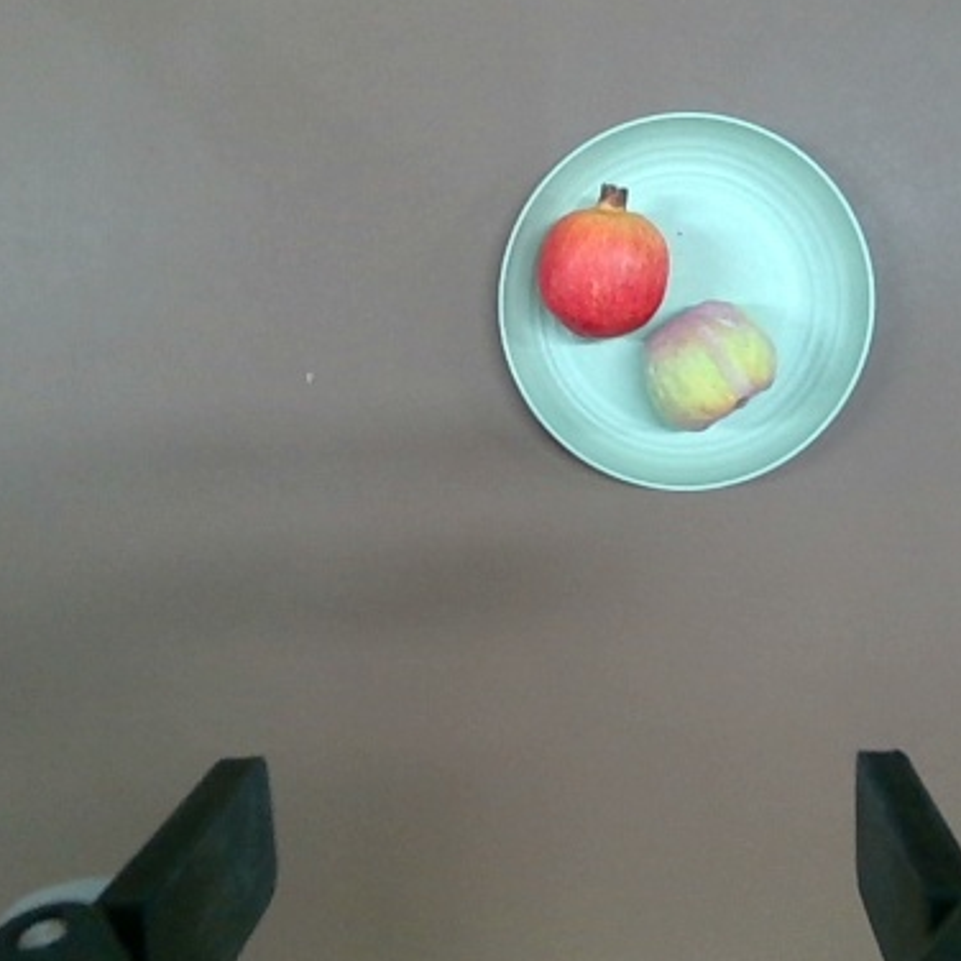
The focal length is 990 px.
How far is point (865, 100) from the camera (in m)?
0.597
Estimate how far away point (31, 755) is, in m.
0.663
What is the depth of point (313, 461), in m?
0.634
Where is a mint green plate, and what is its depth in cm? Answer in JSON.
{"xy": [762, 231], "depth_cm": 60.8}
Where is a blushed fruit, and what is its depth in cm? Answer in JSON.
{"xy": [604, 256], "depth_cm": 54.4}
